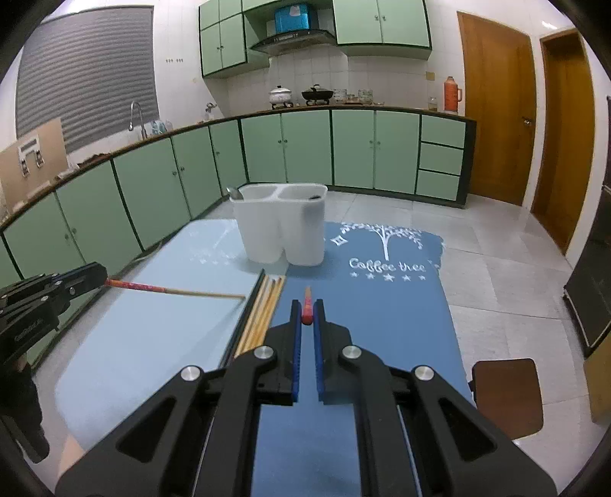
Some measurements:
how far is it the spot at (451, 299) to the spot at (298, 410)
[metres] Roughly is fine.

1.00

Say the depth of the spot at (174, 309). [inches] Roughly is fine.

13

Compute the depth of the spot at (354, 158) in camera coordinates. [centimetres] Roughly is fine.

184

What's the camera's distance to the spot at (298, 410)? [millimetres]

199

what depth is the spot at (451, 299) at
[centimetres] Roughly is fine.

92

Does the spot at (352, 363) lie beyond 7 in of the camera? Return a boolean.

false

